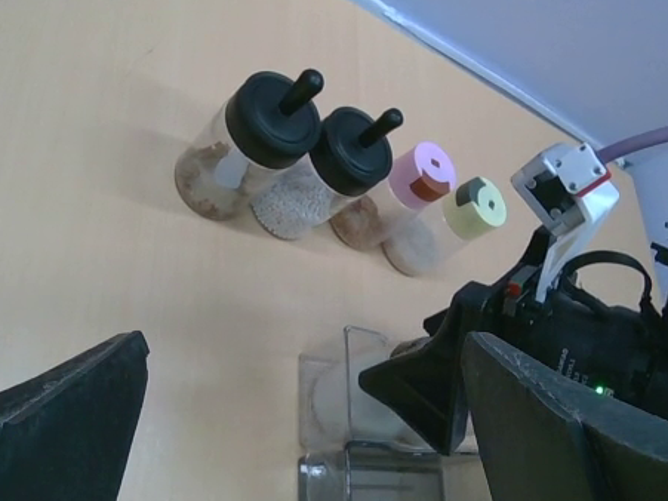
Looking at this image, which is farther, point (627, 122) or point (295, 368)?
point (627, 122)

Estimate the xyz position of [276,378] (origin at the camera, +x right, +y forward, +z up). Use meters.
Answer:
(-0.044, 0.439, -0.098)

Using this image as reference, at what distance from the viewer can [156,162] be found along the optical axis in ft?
1.459

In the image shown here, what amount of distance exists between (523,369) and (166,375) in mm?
323

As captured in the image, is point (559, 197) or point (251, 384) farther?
point (251, 384)

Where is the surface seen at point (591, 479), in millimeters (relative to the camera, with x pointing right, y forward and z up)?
(35, 78, -31)

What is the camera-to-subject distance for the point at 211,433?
39.3cm

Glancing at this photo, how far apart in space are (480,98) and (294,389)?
504 millimetres

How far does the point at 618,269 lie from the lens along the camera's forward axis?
83.9 centimetres

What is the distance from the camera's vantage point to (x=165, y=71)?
0.481 meters

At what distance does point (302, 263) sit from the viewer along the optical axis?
49.5 cm

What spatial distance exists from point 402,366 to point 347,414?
0.239 ft

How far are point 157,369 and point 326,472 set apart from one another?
0.445ft

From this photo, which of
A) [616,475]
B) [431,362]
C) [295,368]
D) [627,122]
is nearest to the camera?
[616,475]

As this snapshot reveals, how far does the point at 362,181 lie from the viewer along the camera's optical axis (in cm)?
41.5

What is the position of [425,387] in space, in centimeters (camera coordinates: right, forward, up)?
(5.3, 33.3, -7.9)

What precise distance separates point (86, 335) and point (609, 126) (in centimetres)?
87.0

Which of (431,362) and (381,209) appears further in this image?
(381,209)

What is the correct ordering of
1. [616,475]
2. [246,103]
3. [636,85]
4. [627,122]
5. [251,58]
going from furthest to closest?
[627,122], [636,85], [251,58], [246,103], [616,475]

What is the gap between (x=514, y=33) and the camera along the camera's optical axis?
0.780 meters

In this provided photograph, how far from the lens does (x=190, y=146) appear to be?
0.468 metres

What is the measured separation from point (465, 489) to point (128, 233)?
0.361m

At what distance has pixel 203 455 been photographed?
38.4cm
